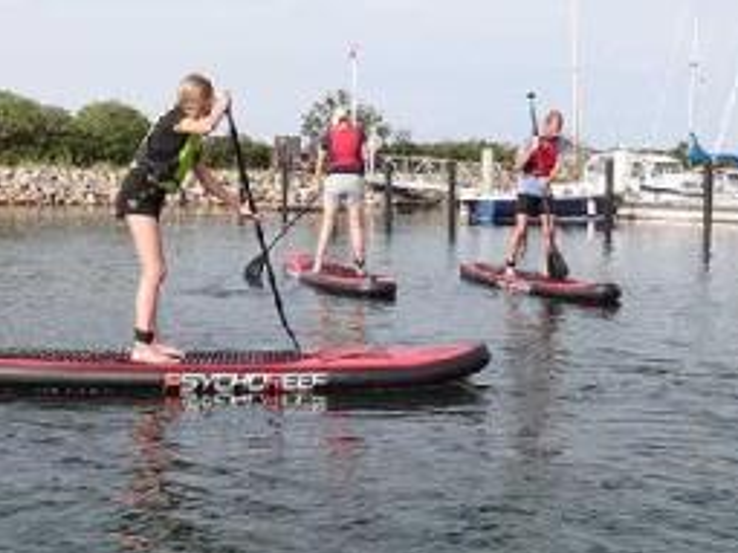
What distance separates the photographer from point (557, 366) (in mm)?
14846

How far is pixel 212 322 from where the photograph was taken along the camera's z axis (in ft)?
59.9

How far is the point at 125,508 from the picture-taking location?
8.76 metres

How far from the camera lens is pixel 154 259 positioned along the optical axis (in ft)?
40.8

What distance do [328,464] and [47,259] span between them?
2017 cm

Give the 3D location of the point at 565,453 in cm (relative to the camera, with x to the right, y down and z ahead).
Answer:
(146, 131, 1056)

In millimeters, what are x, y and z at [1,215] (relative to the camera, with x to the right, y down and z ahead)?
(-12640, -2106, 49348)

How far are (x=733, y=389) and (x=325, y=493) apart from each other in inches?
236

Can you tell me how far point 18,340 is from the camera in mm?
16141

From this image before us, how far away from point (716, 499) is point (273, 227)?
130ft

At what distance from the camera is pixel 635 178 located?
204 ft

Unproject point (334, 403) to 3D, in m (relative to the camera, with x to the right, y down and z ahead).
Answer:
(-0.29, 1.09, 12.24)

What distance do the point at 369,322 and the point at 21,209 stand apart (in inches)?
1502

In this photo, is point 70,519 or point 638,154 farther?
point 638,154

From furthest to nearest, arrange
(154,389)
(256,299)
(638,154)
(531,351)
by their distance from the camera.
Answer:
(638,154), (256,299), (531,351), (154,389)

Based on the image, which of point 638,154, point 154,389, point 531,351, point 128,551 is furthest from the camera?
point 638,154

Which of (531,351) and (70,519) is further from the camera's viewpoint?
(531,351)

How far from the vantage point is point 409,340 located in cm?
1697

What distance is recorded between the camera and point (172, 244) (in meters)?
35.4

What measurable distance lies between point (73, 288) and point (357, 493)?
14.5 meters

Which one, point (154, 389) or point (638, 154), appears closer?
point (154, 389)

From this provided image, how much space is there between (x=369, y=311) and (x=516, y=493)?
11.0m

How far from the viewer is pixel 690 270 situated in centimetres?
3090
